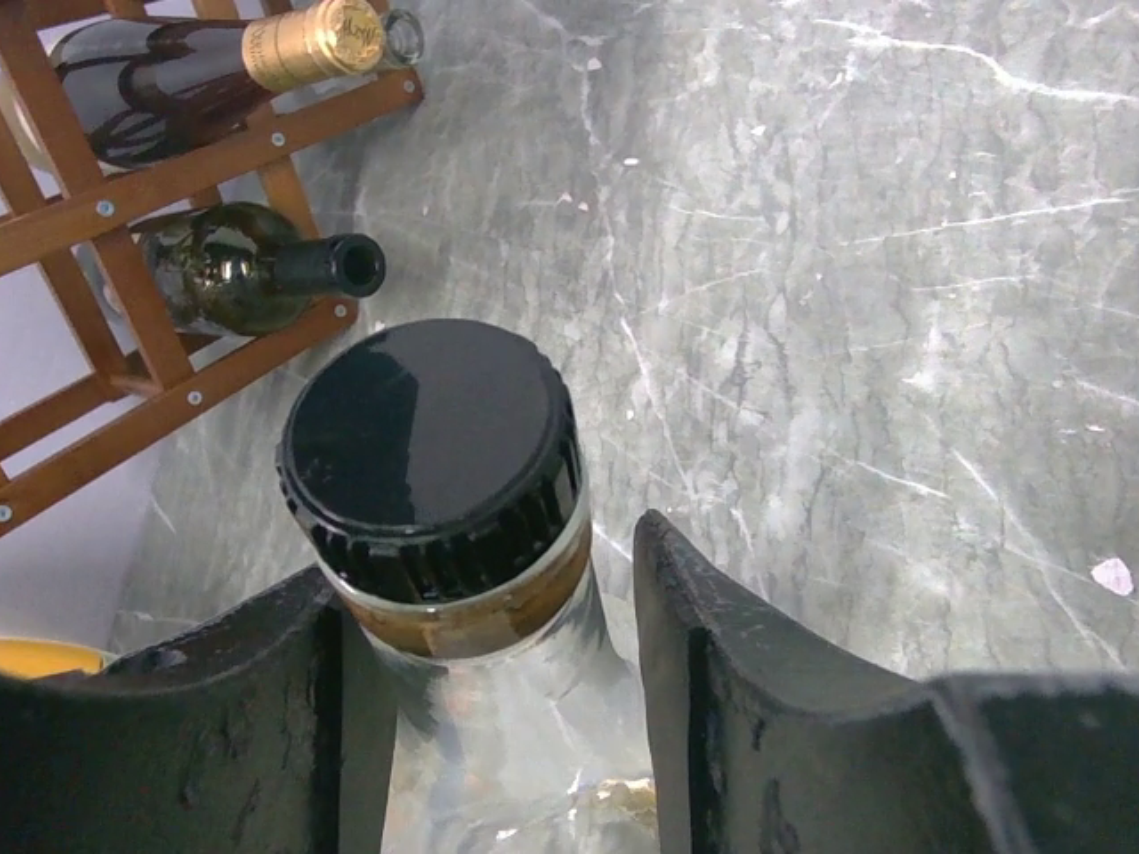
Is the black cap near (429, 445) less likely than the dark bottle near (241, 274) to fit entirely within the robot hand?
No

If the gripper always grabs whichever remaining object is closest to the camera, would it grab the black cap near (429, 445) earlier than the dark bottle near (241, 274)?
Yes

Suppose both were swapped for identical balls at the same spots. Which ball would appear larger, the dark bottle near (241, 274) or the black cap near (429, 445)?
The black cap

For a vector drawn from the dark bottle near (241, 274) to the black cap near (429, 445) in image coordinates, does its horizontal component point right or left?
Right

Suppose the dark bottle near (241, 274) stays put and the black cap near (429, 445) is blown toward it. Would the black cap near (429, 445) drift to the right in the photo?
No

